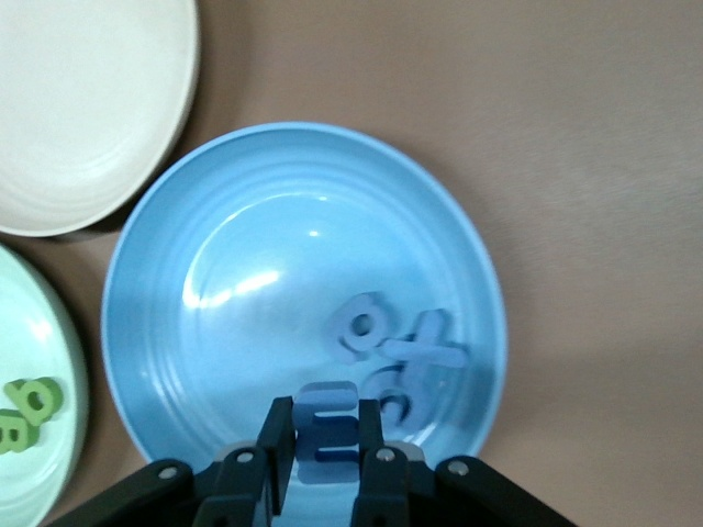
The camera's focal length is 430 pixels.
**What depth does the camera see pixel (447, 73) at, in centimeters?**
~20.1 cm.

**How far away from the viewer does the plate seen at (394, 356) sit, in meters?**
~0.197 m.

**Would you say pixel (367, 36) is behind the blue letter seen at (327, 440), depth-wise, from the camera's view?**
Yes.

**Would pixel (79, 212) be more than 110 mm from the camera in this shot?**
Yes.

